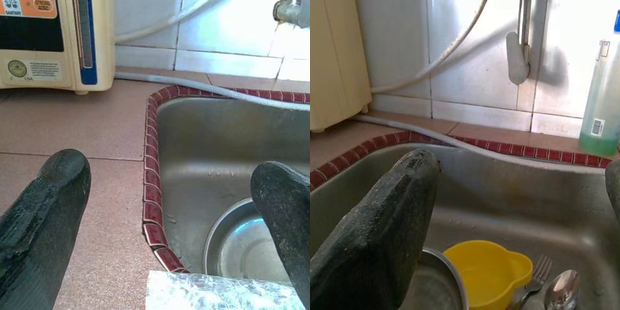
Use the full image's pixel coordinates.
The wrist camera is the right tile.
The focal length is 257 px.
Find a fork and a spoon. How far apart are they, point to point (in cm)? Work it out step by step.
Fork: pixel (541, 269), depth ≈ 38.5 cm
Spoon: pixel (563, 290), depth ≈ 35.2 cm
Gap across the image ≈ 2.9 cm
Depth gap = 38.5 - 35.2 = 3.3 cm
Straight-line distance = sqrt(gap across the image^2 + depth gap^2) = sqrt(2.9^2 + 3.3^2) = 4.4 cm
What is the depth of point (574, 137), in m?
0.460
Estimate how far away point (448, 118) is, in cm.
49.1
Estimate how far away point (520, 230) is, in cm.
43.9
